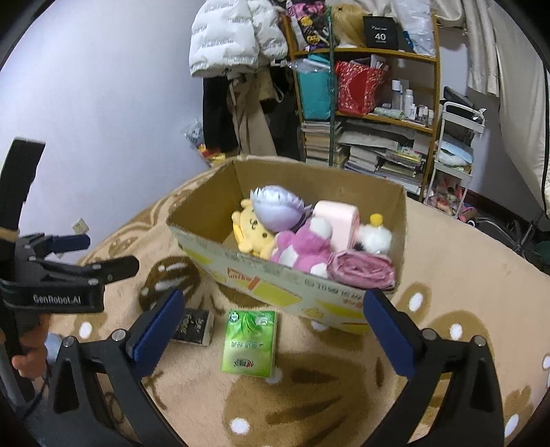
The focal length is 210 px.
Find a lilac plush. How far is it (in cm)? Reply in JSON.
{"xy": [276, 208], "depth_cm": 23.1}
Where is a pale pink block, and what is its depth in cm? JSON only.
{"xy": [339, 220], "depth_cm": 23.4}
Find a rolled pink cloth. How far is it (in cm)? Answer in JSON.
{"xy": [361, 270], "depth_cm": 12.8}
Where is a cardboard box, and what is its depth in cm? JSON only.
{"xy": [285, 285], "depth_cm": 18.4}
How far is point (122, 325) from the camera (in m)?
0.246
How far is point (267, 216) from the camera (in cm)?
23.9
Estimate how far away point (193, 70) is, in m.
0.650
